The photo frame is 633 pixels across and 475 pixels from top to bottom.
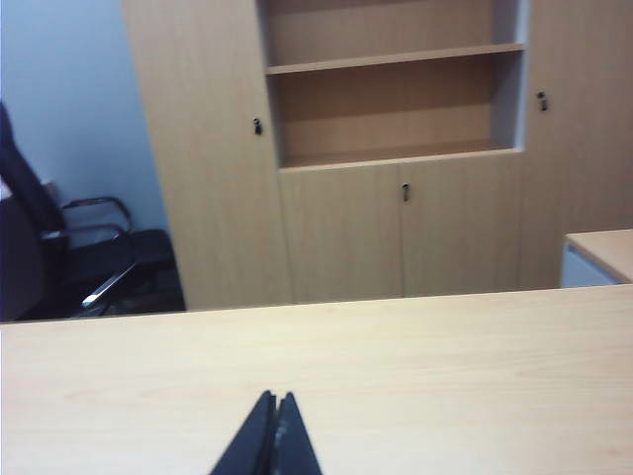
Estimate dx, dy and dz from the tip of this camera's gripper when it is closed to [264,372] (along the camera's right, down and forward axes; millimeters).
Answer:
(-69, 147, 513)

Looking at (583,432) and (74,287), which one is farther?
(74,287)

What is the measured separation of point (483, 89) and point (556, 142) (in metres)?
0.508

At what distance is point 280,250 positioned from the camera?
1.994m

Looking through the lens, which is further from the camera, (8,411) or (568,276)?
(568,276)

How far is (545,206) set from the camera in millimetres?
1895

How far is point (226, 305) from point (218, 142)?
0.745m

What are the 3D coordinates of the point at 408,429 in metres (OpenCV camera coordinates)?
(0.094, 0.210, 0.490)

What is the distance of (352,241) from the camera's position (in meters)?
1.971

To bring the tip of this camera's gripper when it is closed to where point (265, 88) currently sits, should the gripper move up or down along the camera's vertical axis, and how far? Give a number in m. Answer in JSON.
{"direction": "up", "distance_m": 0.616}

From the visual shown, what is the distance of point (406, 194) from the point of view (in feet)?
6.203

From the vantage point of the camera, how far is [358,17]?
2.055 meters

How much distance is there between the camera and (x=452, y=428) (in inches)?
19.14

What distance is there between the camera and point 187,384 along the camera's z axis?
1.967 ft

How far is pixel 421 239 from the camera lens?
1958 millimetres

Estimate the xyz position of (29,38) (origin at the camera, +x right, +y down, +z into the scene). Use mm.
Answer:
(-1410, -952, 2159)

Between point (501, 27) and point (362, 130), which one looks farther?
point (362, 130)

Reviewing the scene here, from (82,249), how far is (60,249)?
236 mm

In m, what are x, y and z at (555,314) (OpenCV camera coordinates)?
(0.354, 0.119, 0.686)

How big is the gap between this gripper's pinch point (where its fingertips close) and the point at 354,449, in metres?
0.421

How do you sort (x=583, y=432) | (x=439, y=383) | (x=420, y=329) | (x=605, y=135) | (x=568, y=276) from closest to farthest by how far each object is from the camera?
(x=583, y=432), (x=439, y=383), (x=420, y=329), (x=568, y=276), (x=605, y=135)

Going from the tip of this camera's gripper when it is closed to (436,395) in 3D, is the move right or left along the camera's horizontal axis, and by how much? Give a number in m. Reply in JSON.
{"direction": "right", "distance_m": 0.145}

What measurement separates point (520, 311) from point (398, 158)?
4.306 feet

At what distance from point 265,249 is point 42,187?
3.434 feet

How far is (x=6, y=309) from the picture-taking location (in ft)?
6.564

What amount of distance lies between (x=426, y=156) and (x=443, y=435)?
62.10 inches

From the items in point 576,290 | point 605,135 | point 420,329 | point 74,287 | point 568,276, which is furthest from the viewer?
point 74,287
